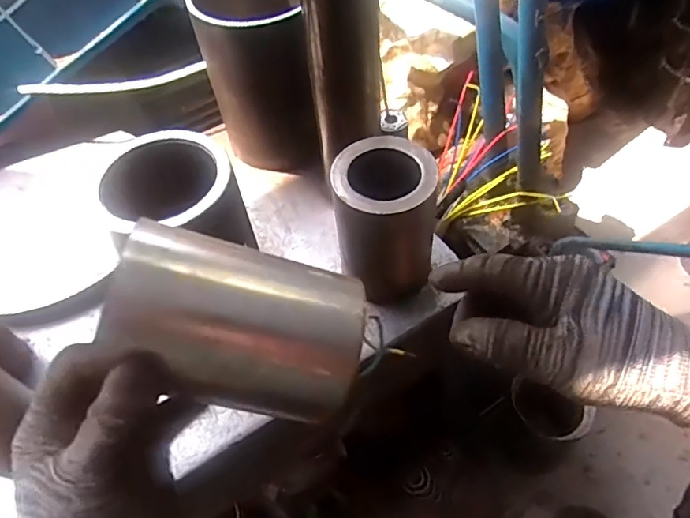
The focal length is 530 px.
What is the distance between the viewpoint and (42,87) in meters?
0.617

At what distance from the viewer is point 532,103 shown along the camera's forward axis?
0.552m

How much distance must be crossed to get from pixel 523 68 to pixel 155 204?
37.0 centimetres

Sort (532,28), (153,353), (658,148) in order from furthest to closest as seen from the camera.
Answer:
1. (658,148)
2. (532,28)
3. (153,353)

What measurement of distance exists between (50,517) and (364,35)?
0.396 metres

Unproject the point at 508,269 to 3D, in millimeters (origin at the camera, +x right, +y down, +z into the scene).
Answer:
(96, 6, 310)

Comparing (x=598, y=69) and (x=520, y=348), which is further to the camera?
(x=598, y=69)

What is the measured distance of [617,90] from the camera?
1358 mm

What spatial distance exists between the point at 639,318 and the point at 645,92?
1.201 metres

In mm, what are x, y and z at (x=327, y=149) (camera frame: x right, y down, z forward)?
(-17, -112, 546)

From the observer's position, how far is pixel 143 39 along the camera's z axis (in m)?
0.688

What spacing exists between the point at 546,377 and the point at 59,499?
24.4 centimetres

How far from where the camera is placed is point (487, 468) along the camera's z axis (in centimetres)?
80.6

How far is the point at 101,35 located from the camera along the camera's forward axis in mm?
611

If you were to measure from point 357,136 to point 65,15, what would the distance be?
1.176ft

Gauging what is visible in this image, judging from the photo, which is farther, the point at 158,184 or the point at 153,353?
the point at 158,184

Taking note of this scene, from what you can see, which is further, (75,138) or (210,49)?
(75,138)

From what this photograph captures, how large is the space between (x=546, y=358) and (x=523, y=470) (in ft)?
2.029

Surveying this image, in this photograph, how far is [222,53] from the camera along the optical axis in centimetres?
53.4

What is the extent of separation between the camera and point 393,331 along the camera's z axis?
50.1 centimetres

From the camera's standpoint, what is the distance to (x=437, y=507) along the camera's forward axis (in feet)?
2.616

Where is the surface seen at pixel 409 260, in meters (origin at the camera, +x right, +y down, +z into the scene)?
(0.060, 0.002, 0.491)

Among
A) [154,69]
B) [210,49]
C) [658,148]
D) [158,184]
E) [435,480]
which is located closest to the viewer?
[158,184]
